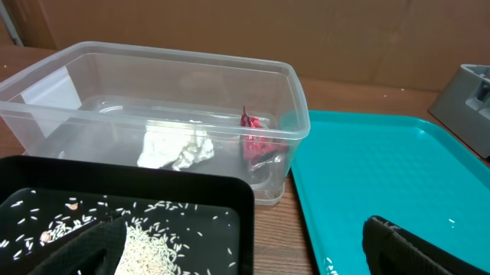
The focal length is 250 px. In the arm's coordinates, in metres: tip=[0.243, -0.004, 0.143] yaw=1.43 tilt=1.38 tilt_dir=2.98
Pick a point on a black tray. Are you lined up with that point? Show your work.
Black tray: at (62, 179)
Where the gripper would land if it went straight down: below the picture
Error right in the picture ≈ -0.183 m
Error up in the picture ≈ 0.129 m
Picture right, in the arm's axes = (cos(yaw), sin(yaw)) = (cos(1.43), sin(1.43)) = (0.140, 0.990)
Picture up, in the arm's axes = (-sin(yaw), cos(yaw)) = (-0.990, 0.140)
Move = error right * picture right + error up * picture up = -0.183 * (0.140, 0.990) + 0.129 * (-0.990, 0.140) = (-0.153, -0.163) m
Goal = tip + move = (0.243, -0.004) + (-0.153, -0.163) = (0.090, -0.167) m
Length of the move = sqrt((-0.153)^2 + (-0.163)^2) = 0.224 m
Lined up (within 0.02 m)? 0.224 >= 0.02, so no
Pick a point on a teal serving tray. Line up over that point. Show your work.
Teal serving tray: at (381, 165)
Where the gripper would land if it went straight down: below the picture
Error right in the picture ≈ 0.222 m
Error up in the picture ≈ 0.215 m
Picture right, in the arm's axes = (cos(yaw), sin(yaw)) = (cos(1.43), sin(1.43)) = (0.140, 0.990)
Picture up, in the arm's axes = (-sin(yaw), cos(yaw)) = (-0.990, 0.140)
Move = error right * picture right + error up * picture up = 0.222 * (0.140, 0.990) + 0.215 * (-0.990, 0.140) = (-0.182, 0.250) m
Goal = tip + move = (0.243, -0.004) + (-0.182, 0.250) = (0.061, 0.246) m
Length of the move = sqrt((-0.182)^2 + 0.250^2) = 0.309 m
Lined up to begin with (within 0.02 m)? 0.309 >= 0.02, so no
